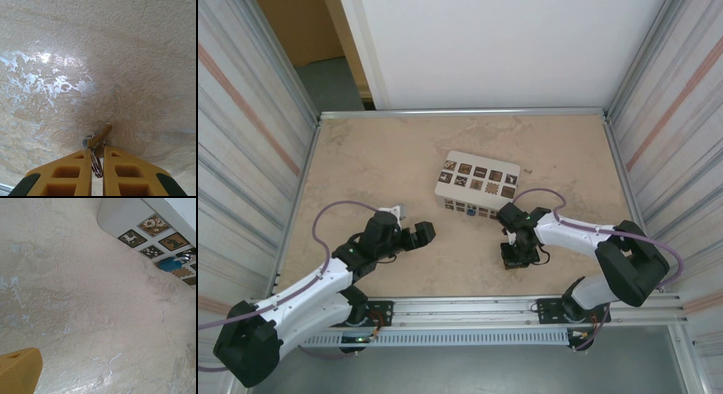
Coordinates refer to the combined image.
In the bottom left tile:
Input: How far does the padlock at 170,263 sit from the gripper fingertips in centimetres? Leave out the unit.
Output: 17.3
